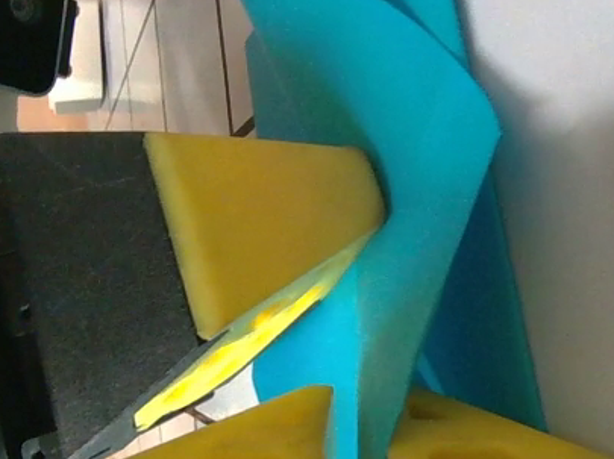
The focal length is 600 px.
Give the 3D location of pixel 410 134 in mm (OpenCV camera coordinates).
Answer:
(17, -16, 98)

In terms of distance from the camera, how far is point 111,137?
0.327 feet

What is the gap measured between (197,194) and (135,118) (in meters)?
0.296

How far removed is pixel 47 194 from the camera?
0.104 meters

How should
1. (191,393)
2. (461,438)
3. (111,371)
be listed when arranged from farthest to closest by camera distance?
(191,393), (111,371), (461,438)

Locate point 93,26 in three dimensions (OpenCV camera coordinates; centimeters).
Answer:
(-17.1, -16.3, 47.9)

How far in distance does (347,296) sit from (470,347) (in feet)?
0.116

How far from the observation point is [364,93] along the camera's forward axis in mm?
107

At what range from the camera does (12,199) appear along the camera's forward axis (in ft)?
0.350

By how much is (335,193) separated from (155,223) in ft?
0.101

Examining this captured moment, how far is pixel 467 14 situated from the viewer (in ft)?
0.287

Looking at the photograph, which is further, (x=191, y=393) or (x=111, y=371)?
(x=191, y=393)

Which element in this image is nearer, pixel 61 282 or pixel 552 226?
pixel 552 226

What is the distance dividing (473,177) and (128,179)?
2.16 inches

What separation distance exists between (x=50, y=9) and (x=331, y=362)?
0.369 ft

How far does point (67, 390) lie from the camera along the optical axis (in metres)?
0.104

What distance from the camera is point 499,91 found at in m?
0.083

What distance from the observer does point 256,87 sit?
6.15 inches

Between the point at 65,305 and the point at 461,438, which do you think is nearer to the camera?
the point at 461,438

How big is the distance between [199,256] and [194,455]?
0.032 metres

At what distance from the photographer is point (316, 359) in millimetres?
134

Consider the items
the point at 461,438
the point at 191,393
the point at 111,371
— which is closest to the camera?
the point at 461,438

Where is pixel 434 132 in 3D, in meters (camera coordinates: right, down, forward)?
(0.020, -0.015, 0.093)
